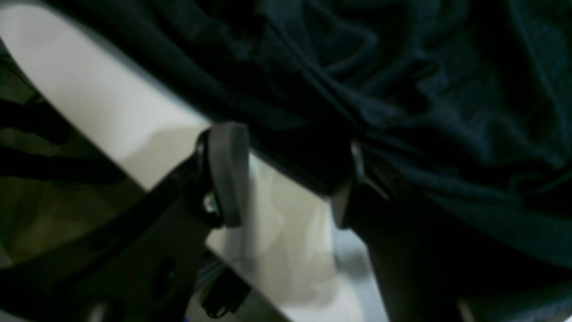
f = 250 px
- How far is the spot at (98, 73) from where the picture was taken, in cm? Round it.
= 15
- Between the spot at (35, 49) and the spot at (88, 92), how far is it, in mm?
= 47
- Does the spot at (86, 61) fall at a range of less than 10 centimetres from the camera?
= No.
